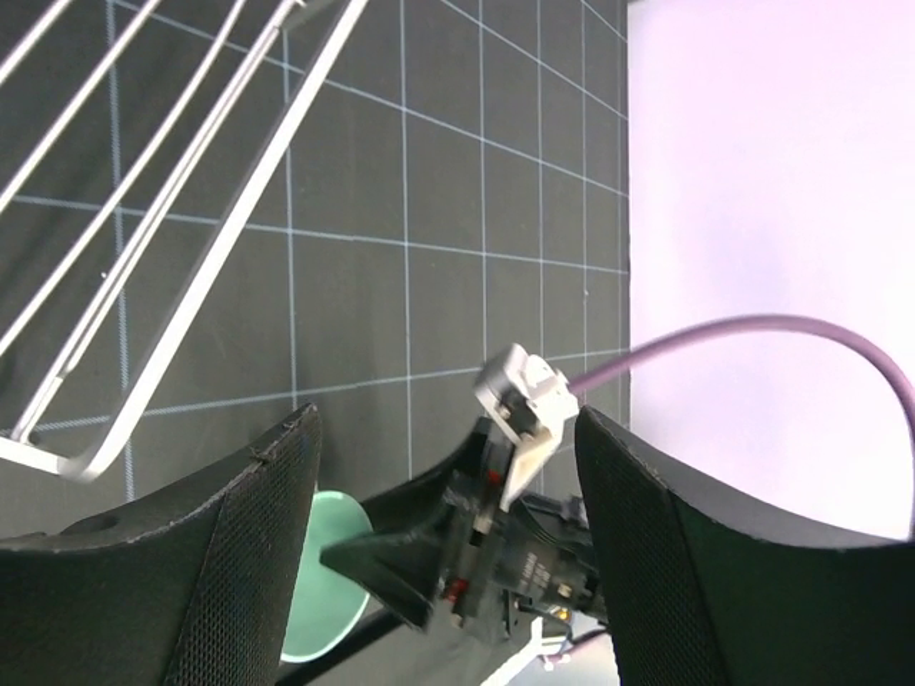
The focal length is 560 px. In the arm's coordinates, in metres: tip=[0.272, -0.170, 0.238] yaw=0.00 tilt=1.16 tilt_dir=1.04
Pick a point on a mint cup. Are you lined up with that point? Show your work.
Mint cup: pixel (329, 603)
Spot straight below the gripper: (120, 389)
Error right in the picture ~ 0.107 m
Error up in the picture ~ -0.134 m
Picture right, in the arm's axes = (cos(yaw), sin(yaw)) = (cos(0.00), sin(0.00)) = (1.000, 0.000)
Picture up, in the arm's axes = (-sin(yaw), cos(yaw)) = (0.000, 1.000)
Move = error right * picture right + error up * picture up = 0.107 * (1.000, 0.000) + (-0.134) * (0.000, 1.000) = (0.107, -0.134) m
Target = tip + move = (0.272, -0.170) + (0.107, -0.134) = (0.379, -0.304) m
Length of the move = sqrt(0.107**2 + (-0.134)**2) = 0.171 m
Lined up (within 0.02 m)? 0.171 >= 0.02, so no
